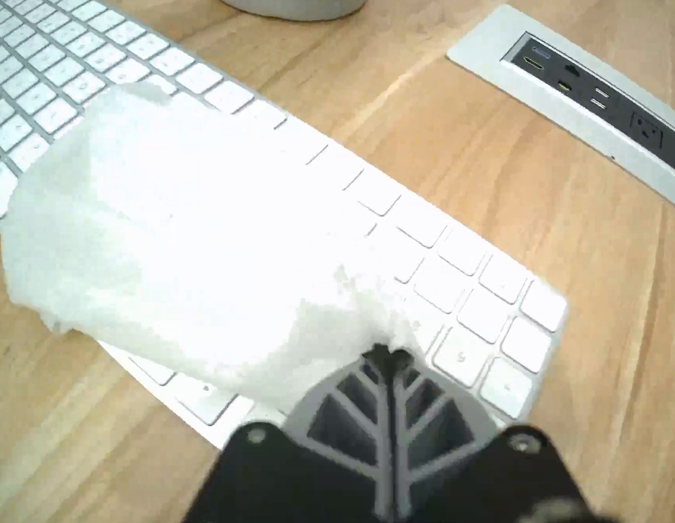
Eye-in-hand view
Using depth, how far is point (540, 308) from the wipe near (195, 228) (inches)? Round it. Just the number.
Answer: 5
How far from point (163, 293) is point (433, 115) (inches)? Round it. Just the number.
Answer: 6
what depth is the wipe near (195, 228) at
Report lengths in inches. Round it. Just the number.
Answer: 5
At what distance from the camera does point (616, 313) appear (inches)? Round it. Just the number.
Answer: 6
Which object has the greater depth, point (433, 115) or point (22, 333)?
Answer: point (433, 115)
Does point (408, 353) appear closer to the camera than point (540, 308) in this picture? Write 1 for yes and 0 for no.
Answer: 1
